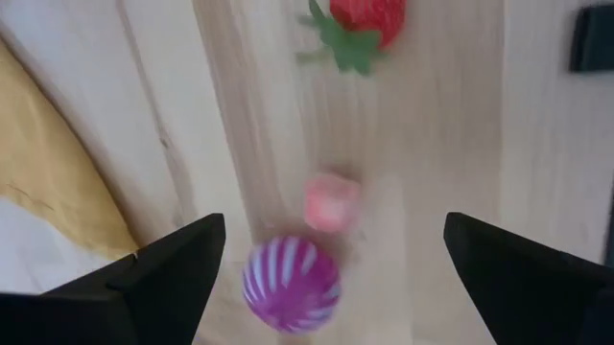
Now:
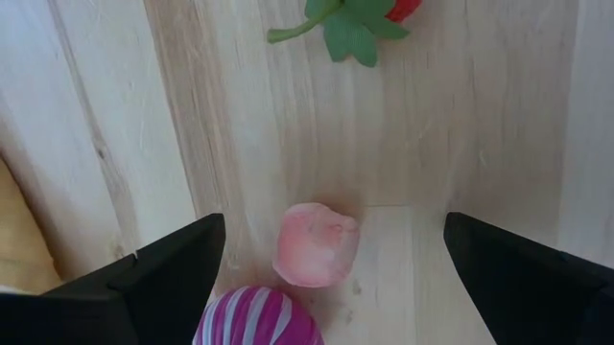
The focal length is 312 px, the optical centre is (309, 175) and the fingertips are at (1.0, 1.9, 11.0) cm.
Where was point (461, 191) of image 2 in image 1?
[434, 157]
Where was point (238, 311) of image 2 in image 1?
[278, 257]
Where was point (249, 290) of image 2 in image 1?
[283, 241]
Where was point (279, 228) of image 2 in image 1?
[304, 194]
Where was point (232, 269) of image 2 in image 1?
[269, 228]
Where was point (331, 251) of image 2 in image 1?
[343, 207]
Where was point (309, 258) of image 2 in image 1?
[328, 211]
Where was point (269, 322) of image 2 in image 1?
[300, 263]
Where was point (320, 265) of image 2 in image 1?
[336, 215]
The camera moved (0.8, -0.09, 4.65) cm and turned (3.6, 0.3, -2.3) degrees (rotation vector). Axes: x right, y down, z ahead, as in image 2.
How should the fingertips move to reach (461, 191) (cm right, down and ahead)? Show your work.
Match in image 1: (434, 157)
Lens distortion: small
Corrected for the turn = (434, 157) rotated by (-3.6, -0.3, 2.3) degrees = (432, 182)
Shift in x = 432 - 461 = -29 px
Pixels from centre = 432 - 309 = 123 px
Depth = (focal length * move right - pixels from centre * move ahead) / shift = (312 * 0.8 - 123 * 4.65) / (-29) = (249.6 - 571.95) / (-29) = -322.35 / (-29) = 11.1 cm
Right of the camera = (x - centre x) * depth / focal length = (461 - 309) * 11.1 / 312 = 5.4 cm
Down from the camera = (y - centre y) * depth / focal length = (191 - 175) * 11.1 / 312 = 0.6 cm
Offset = (right, down, depth) - fingertips = (5.4, 0.6, 11.1) - (1.0, 1.9, 11.0) = (4.4, -1.3, 0.1) cm
Between the fingers? maybe
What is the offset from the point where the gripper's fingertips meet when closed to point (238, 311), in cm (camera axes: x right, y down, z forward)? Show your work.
Match in image 1: (278, 257)
Lens distortion: small
Corrected for the turn = (278, 257) rotated by (-3.6, -0.3, 2.3) degrees = (272, 277)
Shift in x = 272 - 238 = 34 px
Pixels from centre = 272 - 309 = -37 px
Depth = (focal length * move right - pixels from centre * move ahead) / shift = (312 * 0.8 - (-37) * 4.65) / 34 = (249.6 - (-172.05)) / 34 = 421.65 / 34 = 12.4 cm
Right of the camera = (x - centre x) * depth / focal length = (238 - 309) * 12.4 / 312 = -2.8 cm
Down from the camera = (y - centre y) * depth / focal length = (311 - 175) * 12.4 / 312 = 5.4 cm
Offset = (right, down, depth) - fingertips = (-2.8, 5.4, 12.4) - (1.0, 1.9, 11.0) = (-3.8, 3.5, 1.4) cm
Between the fingers? no
